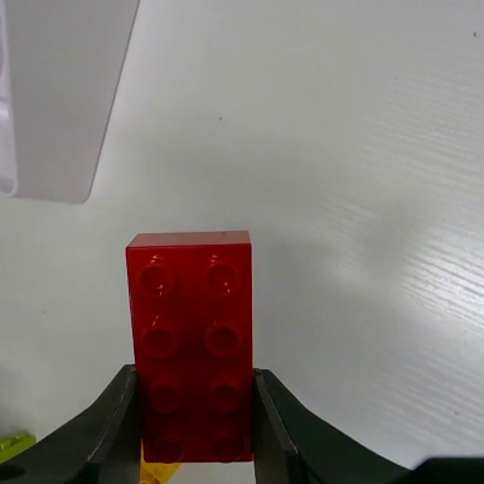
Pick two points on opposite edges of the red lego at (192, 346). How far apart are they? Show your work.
Real span ≈ 3.1 cm
Edges: (134, 347), (251, 346)
Apparent span = √((251 - 134)² + (347 - 346)²) = 117 px
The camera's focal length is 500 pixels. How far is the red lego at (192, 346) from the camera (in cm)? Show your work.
Distance = focal length × real span / apparent span = 500 × 3.1 / 117 = 13.2 cm
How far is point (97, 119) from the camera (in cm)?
30.8
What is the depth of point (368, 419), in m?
0.285
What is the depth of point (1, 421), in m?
0.374
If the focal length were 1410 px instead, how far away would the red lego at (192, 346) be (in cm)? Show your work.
Distance = focal length × real span / apparent span = 1410 × 3.1 / 117 = 37.4 cm
